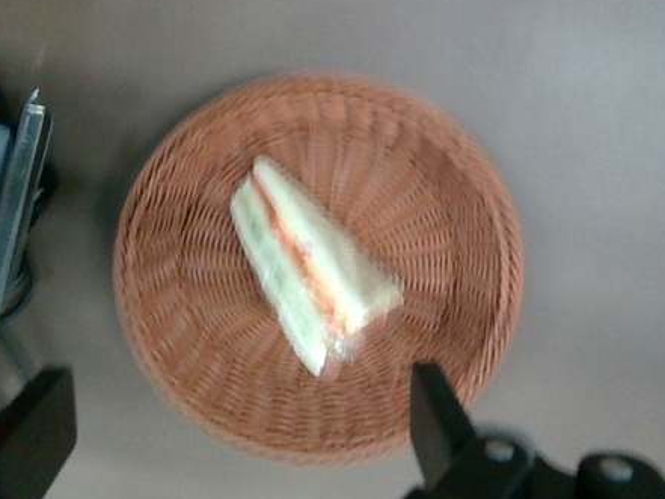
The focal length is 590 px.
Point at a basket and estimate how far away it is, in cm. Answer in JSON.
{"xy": [385, 159], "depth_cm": 43.8}
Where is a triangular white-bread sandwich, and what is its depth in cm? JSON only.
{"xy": [324, 290], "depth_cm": 36.4}
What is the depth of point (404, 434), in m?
0.443
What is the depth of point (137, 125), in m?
0.452
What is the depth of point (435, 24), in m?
0.433
